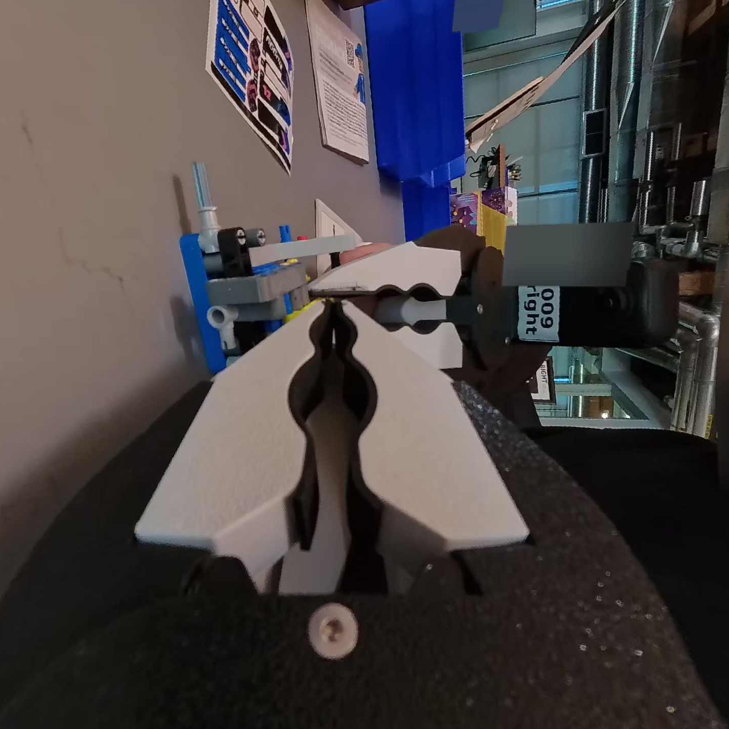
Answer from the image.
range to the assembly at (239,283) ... 13.1 cm
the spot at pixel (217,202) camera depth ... 16.8 cm
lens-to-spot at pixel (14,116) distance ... 8.9 cm
